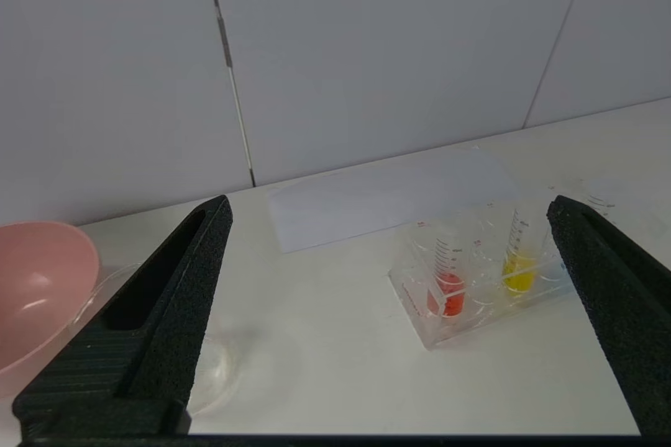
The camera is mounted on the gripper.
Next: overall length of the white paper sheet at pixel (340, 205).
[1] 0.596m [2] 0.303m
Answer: 2
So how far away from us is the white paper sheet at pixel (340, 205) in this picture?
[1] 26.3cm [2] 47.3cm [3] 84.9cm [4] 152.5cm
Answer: 2
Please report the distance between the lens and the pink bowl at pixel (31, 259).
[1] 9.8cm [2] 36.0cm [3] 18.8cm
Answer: 2
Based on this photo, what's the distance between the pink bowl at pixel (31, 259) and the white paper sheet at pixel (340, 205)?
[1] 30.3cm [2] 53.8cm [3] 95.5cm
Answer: 1
